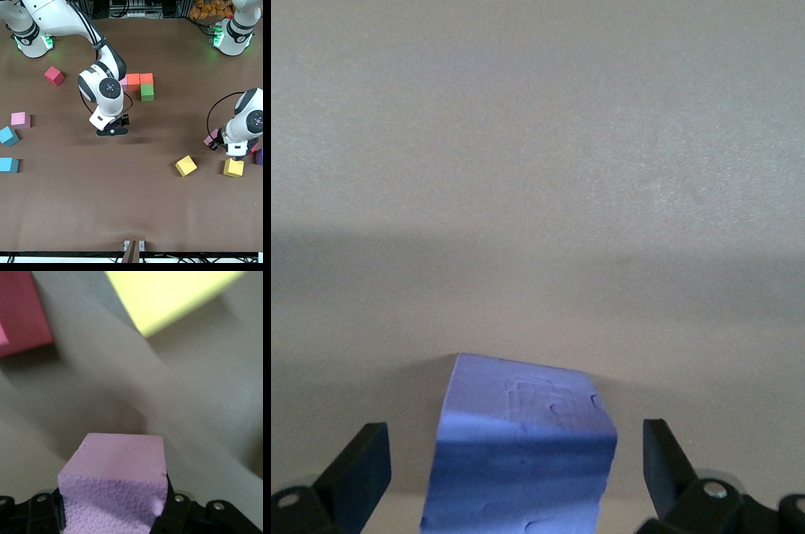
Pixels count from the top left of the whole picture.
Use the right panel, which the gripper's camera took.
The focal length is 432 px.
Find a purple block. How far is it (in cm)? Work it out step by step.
Position in the image: (519, 446)
Opposite edges: (436, 441), (609, 471)
Apparent span = sqrt((609 - 436)^2 + (471 - 441)^2) = 176 px
Actual span: about 6.1 cm
Distance from the camera = focal length * actual span / apparent span = 432 * 6.1 / 176 = 15.0 cm
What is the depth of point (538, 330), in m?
0.200
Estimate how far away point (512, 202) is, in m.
0.192
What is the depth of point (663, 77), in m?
0.191
